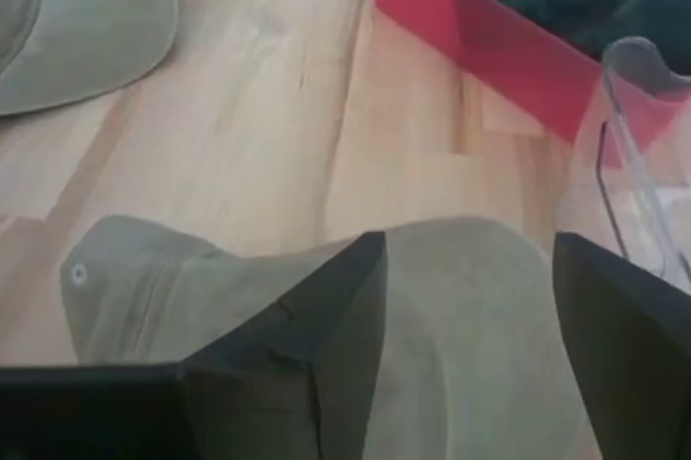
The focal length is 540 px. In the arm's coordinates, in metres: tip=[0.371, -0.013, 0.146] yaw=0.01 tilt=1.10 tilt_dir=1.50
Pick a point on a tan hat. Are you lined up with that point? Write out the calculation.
Tan hat: at (34, 27)
Where the gripper would land if lowered vertically: (405, 435)
Error right in the image ≈ -0.216 m
Error up in the image ≈ 0.199 m
Image right, in the arm's axes = (cos(yaw), sin(yaw)) = (cos(0.01), sin(0.01)) = (1.000, 0.010)
Image up, in the arm's axes = (-sin(yaw), cos(yaw)) = (-0.010, 1.000)
Move = error right * image right + error up * image up = -0.216 * (1.000, 0.010) + 0.199 * (-0.010, 1.000) = (-0.218, 0.197) m
Target = tip + move = (0.371, -0.013) + (-0.218, 0.197) = (0.153, 0.184) m
Length of the move = sqrt((-0.218)^2 + 0.197^2) = 0.294 m
Lined up (within 0.02 m)? 0.294 >= 0.02, so no
